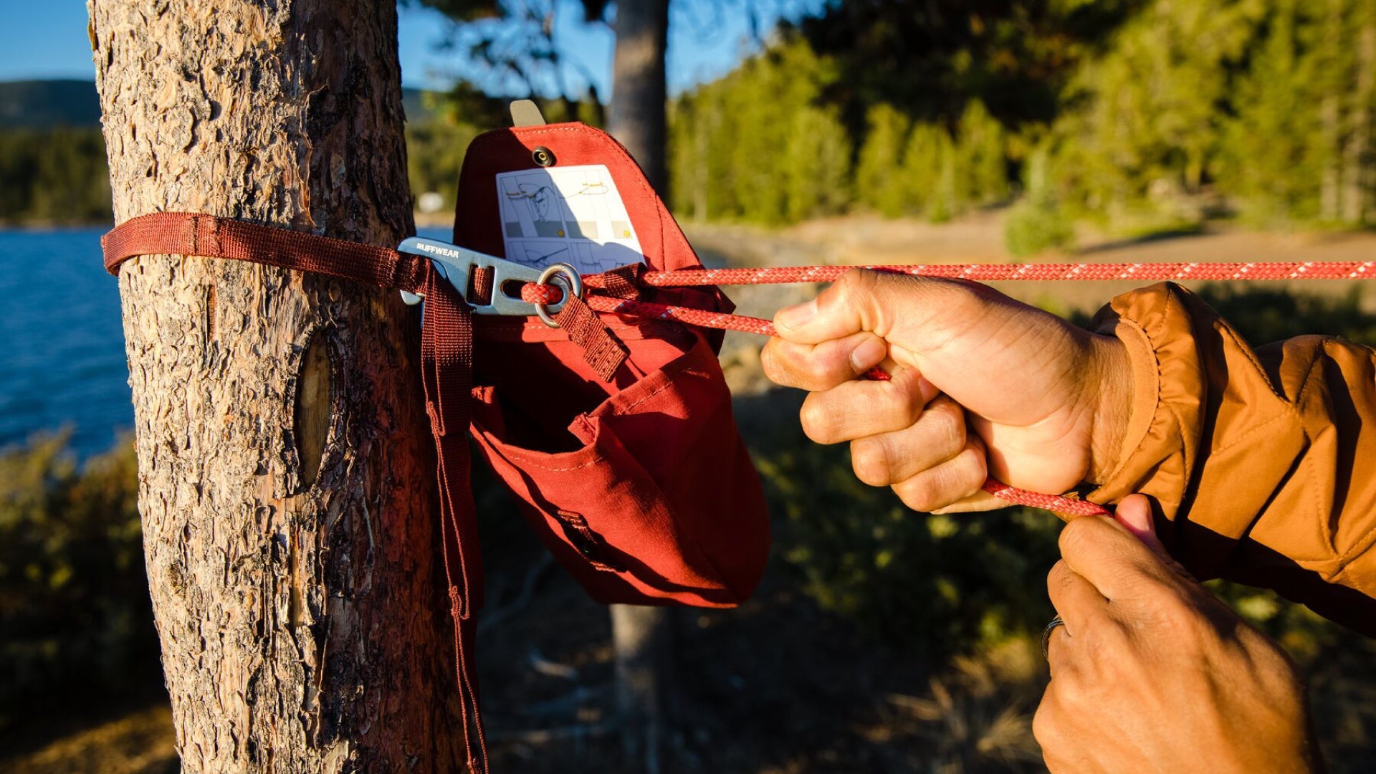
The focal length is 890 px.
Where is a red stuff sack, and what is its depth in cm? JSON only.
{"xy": [628, 430], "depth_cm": 45.8}
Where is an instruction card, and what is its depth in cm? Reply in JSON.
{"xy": [566, 219], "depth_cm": 50.0}
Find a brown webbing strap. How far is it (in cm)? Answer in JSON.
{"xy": [260, 248], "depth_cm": 39.9}
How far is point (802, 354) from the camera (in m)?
0.474
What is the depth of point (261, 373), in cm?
41.0
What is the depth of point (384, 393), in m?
0.445
